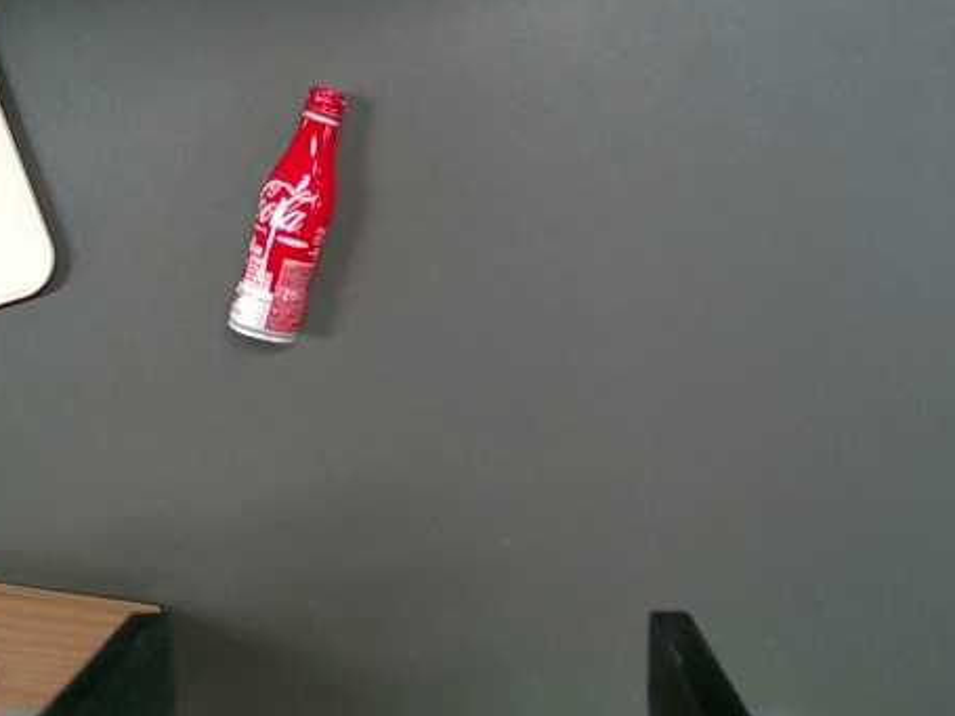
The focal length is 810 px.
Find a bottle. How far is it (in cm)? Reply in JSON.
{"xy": [296, 206], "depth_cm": 56.5}
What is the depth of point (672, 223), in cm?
60.1
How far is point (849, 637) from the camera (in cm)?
65.3
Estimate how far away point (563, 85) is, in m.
0.58
